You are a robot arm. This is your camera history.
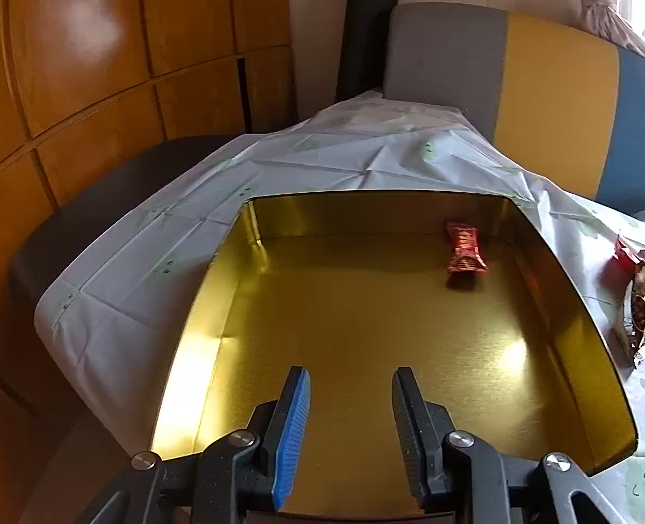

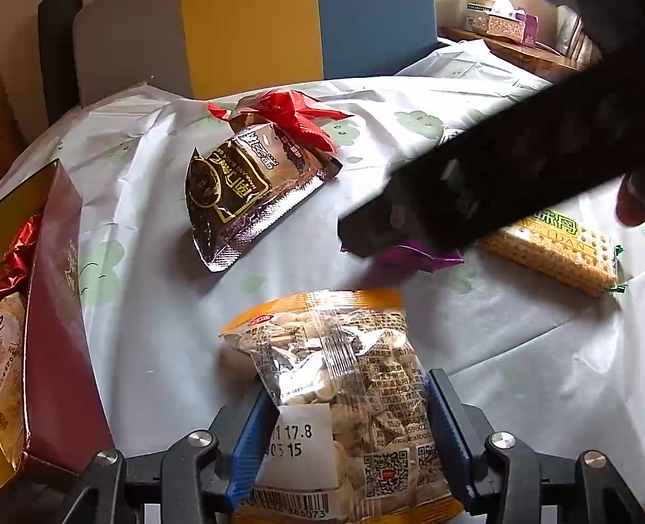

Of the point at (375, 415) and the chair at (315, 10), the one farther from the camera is the chair at (315, 10).
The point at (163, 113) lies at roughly 14.6 inches from the camera.
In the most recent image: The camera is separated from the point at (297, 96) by 8.9 inches.
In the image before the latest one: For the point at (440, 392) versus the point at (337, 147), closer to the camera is the point at (440, 392).
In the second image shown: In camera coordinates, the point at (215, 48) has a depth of 29.4 inches.
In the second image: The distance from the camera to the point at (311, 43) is 31.0 inches.
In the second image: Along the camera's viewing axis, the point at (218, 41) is 29.0 inches out.
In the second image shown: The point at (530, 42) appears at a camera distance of 34.7 inches.
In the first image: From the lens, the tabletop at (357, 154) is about 19.8 inches away.
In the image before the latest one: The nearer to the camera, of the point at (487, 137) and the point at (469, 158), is the point at (469, 158).
